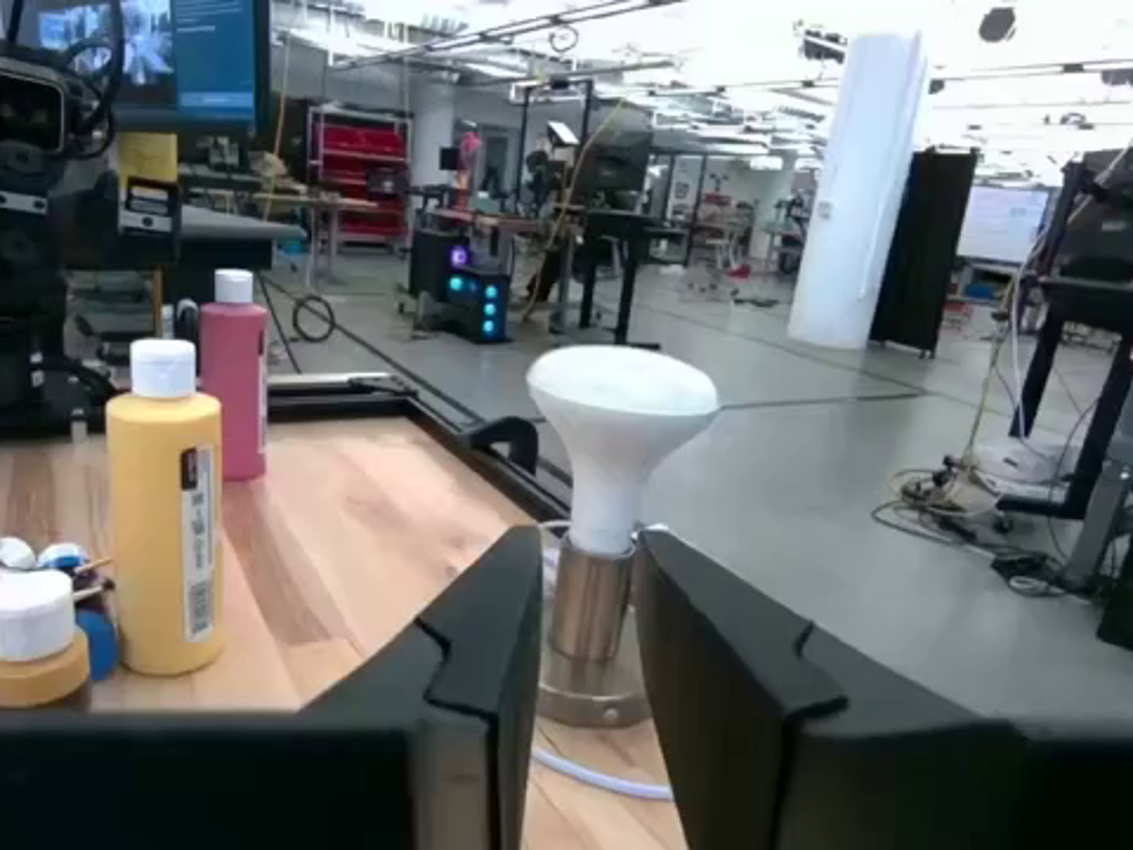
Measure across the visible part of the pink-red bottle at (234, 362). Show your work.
Physical size ≈ 16.6 cm
Edges: (234, 270), (234, 480)
Size in pixels = 480 − 270 = 210 px
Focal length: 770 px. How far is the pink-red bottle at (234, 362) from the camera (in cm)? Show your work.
Distance = focal length × physical size / size in pixels = 770 × 16.6 / 210 = 60.9 cm
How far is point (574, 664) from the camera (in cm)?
39.4
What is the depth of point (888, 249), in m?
6.282
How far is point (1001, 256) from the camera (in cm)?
622.9
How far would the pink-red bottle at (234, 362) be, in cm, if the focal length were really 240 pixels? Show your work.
Distance = focal length × physical size / size in pixels = 240 × 16.6 / 210 = 19.0 cm
